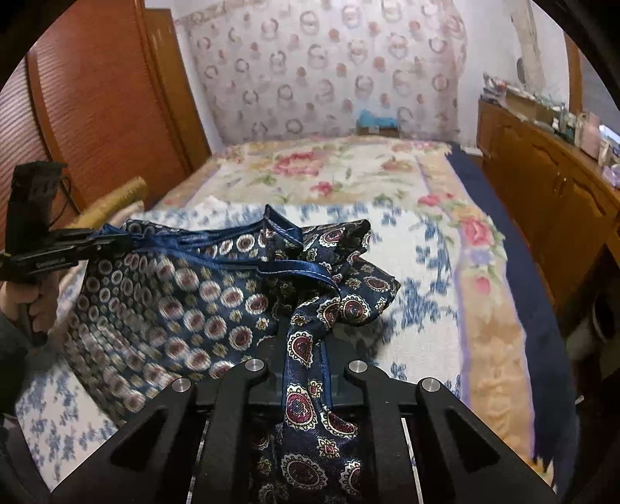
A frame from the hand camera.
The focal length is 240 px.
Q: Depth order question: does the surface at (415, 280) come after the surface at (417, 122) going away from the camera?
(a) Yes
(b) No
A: b
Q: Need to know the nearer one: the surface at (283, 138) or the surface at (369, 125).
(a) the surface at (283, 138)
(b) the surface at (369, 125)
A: b
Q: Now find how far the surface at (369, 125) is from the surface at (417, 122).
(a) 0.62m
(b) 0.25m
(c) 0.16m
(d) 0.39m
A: d
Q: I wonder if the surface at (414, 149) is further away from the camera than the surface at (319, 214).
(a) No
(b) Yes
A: b
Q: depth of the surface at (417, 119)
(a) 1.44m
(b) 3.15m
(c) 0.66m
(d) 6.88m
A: a
